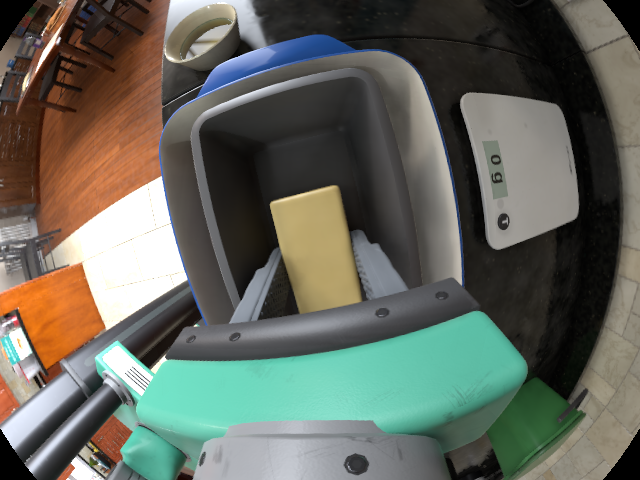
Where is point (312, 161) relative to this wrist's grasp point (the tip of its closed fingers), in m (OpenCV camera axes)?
(-0.007, -0.080, 0.004)

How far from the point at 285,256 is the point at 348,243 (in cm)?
4.7

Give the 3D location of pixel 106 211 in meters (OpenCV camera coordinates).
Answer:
(-1.664, -0.222, 1.169)

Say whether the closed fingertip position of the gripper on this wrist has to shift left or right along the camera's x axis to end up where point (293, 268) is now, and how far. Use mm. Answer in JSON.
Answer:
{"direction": "left", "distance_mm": 20}

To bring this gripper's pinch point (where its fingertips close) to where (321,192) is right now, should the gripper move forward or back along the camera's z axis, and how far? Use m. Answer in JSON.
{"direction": "back", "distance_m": 0.032}

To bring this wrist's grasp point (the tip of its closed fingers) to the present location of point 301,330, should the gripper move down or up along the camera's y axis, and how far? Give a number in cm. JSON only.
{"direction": "down", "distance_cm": 1.8}

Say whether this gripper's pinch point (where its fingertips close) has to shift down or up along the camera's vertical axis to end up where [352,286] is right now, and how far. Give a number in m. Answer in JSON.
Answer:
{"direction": "down", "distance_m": 0.025}

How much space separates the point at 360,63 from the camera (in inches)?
5.32

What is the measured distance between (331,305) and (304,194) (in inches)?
3.38

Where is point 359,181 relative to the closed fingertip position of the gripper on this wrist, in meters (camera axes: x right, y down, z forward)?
(0.035, -0.061, 0.004)

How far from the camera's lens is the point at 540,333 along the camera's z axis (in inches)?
8.73

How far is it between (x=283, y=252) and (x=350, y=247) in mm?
49

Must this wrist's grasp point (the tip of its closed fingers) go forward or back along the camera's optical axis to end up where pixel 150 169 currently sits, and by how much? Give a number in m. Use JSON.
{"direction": "forward", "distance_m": 0.917}

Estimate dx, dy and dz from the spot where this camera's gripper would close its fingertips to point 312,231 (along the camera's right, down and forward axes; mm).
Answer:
(-5, -16, -27)

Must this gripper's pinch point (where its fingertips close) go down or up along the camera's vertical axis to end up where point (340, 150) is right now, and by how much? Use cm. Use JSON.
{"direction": "up", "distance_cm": 8.9}

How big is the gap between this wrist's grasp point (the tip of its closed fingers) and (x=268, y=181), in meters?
0.08

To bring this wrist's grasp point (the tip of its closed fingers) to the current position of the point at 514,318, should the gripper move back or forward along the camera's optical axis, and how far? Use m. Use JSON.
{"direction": "forward", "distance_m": 0.032}

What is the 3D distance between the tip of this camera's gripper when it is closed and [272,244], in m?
0.05

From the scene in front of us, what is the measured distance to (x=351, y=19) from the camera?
0.16 metres

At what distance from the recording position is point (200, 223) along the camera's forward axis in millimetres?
183
